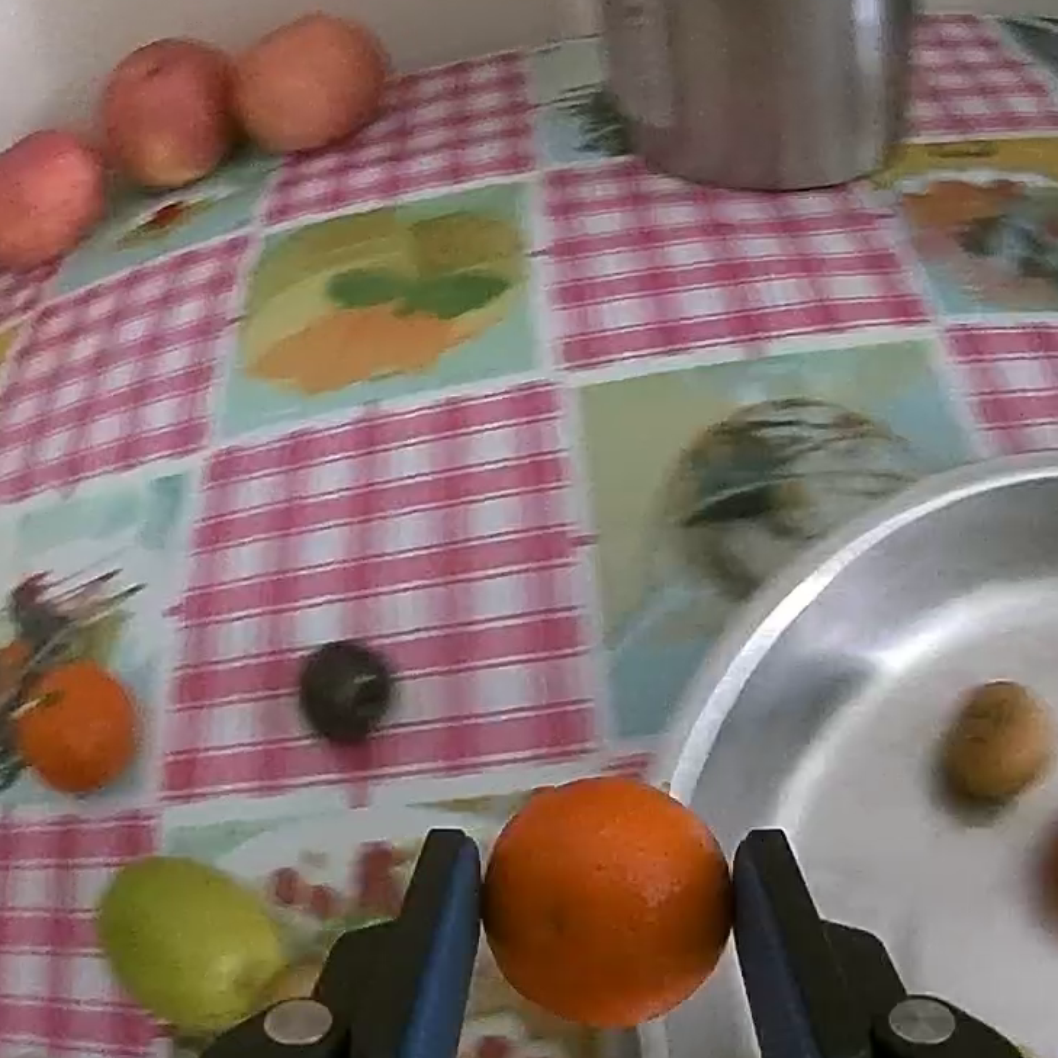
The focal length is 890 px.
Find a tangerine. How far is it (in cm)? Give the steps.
Location: (604, 897)
Edges: (494, 845), (717, 957)
Apparent size = √((717 − 494)² + (957 − 845)²) = 250 px
Actual size ≈ 3.4 cm
Distance = focal length × actual size ÷ apparent size = 890 × 3.4 ÷ 250 = 12.1 cm
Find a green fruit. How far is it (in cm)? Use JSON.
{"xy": [193, 949], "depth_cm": 17.1}
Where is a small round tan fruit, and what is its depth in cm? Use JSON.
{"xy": [1000, 740], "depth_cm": 18.1}
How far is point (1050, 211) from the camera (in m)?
0.29
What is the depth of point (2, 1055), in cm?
19.3
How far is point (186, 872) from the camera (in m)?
0.18
